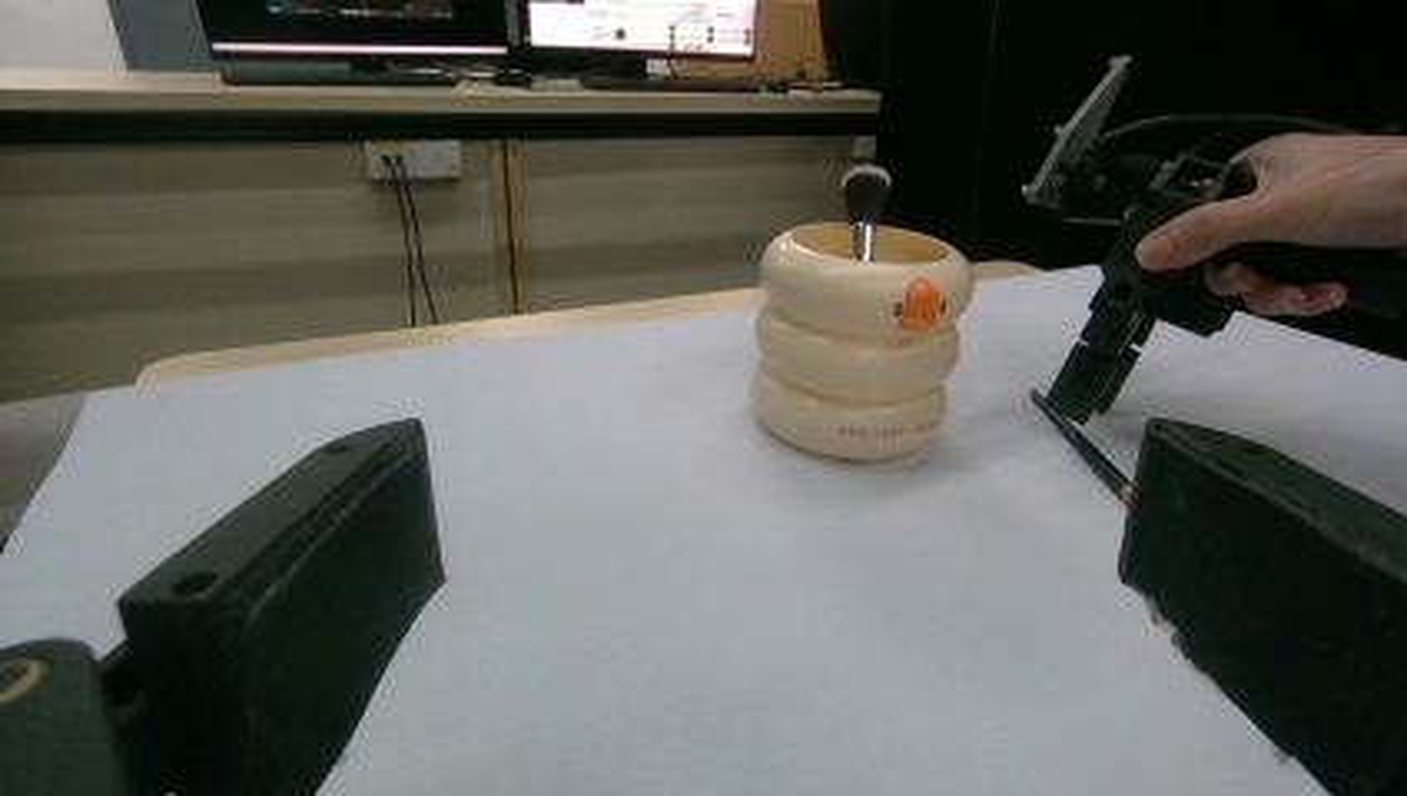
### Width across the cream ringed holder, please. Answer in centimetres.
roughly 9.4 centimetres

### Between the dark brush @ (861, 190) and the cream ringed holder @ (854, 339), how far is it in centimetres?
roughly 9.4 centimetres

